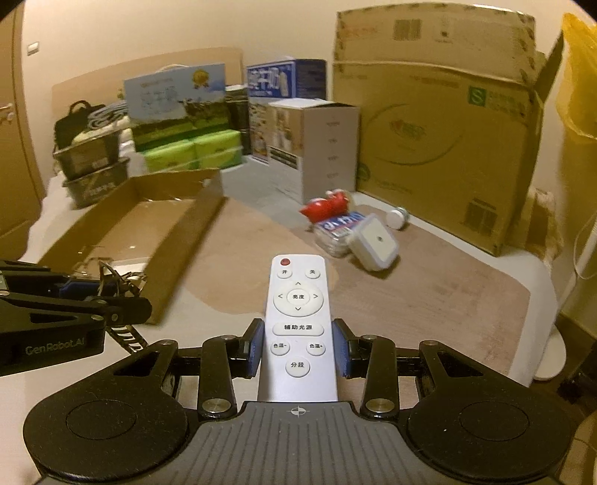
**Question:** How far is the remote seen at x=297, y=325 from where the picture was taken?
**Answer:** 14.1 cm.

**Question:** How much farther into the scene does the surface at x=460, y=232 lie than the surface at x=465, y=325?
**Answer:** 13.9 cm.

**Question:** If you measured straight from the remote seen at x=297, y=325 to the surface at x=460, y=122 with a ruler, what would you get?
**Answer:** 38.5 cm.

